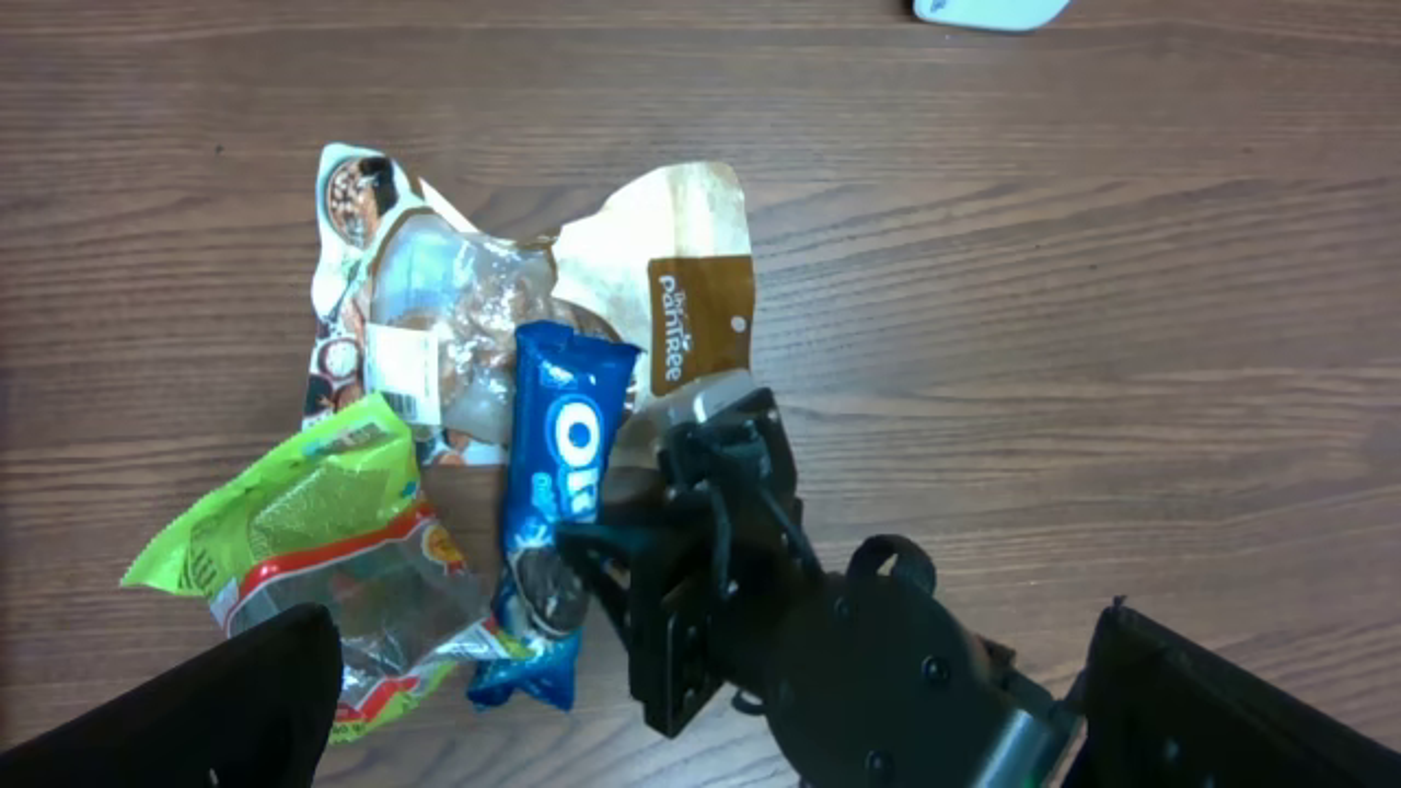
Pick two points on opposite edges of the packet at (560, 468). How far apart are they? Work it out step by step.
Actual size ≈ 17.5 cm
Opposite edges: (530, 692), (578, 335)
Size in the image = sqrt((578 - 530)^2 + (692 - 335)^2) = 360 px
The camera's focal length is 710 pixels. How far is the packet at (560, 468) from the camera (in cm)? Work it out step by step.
Depth = focal length * actual size / size in the image = 710 * 17.5 / 360 = 34.5 cm
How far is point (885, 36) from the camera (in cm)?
41.7
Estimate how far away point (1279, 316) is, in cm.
44.8
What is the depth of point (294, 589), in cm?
29.3
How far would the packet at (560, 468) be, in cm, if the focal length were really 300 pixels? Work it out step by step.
Depth = focal length * actual size / size in the image = 300 * 17.5 / 360 = 14.6 cm
